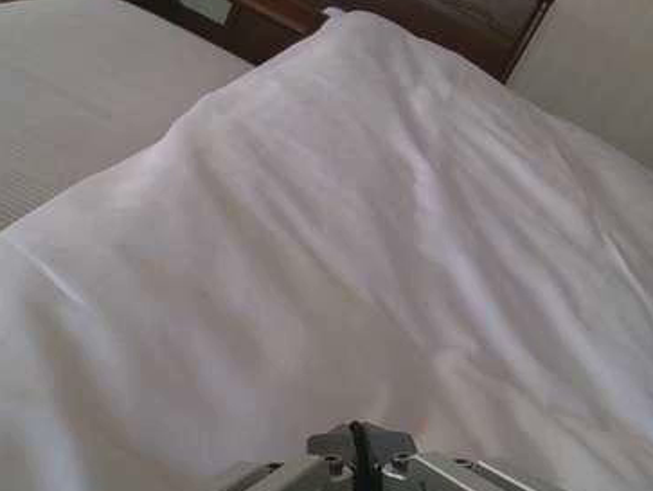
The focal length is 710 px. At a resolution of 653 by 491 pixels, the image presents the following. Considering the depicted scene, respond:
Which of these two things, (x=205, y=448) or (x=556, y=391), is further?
(x=556, y=391)

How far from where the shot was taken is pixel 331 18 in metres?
1.51

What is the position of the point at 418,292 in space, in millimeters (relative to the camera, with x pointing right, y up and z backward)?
(53, -27, -412)

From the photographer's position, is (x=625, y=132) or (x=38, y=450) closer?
(x=38, y=450)

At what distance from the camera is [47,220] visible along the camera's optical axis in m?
0.30

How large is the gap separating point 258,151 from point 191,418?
0.965ft

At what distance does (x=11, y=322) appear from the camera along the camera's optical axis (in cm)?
21.8

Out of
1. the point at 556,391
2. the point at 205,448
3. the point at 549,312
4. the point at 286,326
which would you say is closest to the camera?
the point at 205,448

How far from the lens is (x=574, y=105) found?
3418mm

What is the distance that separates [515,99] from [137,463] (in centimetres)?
125.7

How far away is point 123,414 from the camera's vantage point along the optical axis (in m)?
0.21

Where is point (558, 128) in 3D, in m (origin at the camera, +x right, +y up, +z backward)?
(0.430, 0.216, -1.335)

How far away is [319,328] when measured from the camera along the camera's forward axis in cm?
31.3

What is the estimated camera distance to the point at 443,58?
1.36 metres

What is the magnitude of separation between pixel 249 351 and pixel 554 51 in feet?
11.14

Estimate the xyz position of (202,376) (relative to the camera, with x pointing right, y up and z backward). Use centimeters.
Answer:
(-4.3, -4.6, -24.4)

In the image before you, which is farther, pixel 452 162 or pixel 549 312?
pixel 452 162

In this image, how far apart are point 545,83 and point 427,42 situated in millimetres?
2140

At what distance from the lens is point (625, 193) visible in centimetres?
103.0

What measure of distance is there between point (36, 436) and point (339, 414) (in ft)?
0.39

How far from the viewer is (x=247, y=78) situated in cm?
85.8

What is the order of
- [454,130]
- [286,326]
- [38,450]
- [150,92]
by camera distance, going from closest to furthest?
1. [38,450]
2. [286,326]
3. [454,130]
4. [150,92]

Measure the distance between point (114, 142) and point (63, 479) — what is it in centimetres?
70.8
